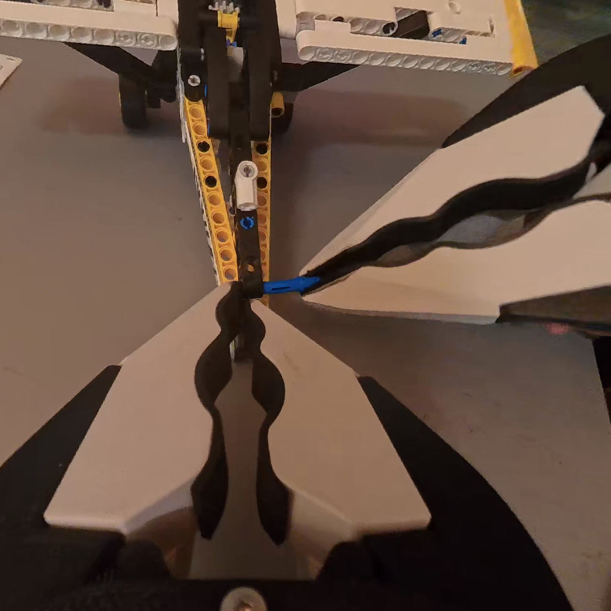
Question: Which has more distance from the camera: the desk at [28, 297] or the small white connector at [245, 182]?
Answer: desk

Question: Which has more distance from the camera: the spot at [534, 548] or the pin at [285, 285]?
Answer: pin at [285, 285]

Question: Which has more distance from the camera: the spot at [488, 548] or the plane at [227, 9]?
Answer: plane at [227, 9]

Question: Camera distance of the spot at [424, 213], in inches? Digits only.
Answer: 6

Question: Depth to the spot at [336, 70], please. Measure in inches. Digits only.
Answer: 8

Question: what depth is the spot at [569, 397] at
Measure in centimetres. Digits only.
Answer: 22

